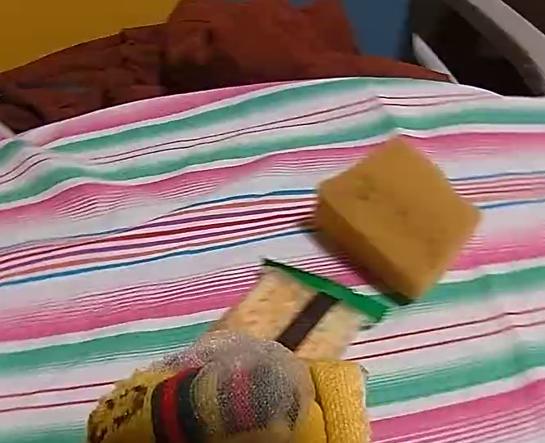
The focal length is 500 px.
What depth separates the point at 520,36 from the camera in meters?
0.513

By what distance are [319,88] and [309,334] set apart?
208 mm

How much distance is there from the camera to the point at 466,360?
205 millimetres

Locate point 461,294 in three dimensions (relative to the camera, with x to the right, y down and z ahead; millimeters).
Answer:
(92, 32, 232)

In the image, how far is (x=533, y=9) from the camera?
70.6 cm

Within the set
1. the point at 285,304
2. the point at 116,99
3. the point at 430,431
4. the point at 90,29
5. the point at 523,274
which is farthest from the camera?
the point at 90,29

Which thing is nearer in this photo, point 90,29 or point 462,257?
point 462,257

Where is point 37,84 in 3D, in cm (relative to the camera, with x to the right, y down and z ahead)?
(-32.6, -21.0, 65.1)

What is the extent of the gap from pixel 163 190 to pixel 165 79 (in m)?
0.334

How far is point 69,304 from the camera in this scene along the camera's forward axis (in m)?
0.237

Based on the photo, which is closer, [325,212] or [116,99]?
[325,212]

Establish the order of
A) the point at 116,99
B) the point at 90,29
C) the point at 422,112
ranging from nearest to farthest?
1. the point at 422,112
2. the point at 116,99
3. the point at 90,29

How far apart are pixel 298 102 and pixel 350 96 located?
3.6 centimetres

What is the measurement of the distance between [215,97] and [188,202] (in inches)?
4.17

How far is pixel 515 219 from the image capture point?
0.268 m

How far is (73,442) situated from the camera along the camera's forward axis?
0.181m

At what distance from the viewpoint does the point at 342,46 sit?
0.613 metres

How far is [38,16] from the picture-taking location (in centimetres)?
75.2

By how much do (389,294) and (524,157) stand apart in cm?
15.8

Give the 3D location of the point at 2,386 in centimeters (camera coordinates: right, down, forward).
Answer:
(-12.6, 7.3, 20.1)

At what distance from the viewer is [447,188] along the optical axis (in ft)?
0.781

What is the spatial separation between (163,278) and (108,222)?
2.22 inches

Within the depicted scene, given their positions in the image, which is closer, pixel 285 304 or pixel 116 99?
pixel 285 304
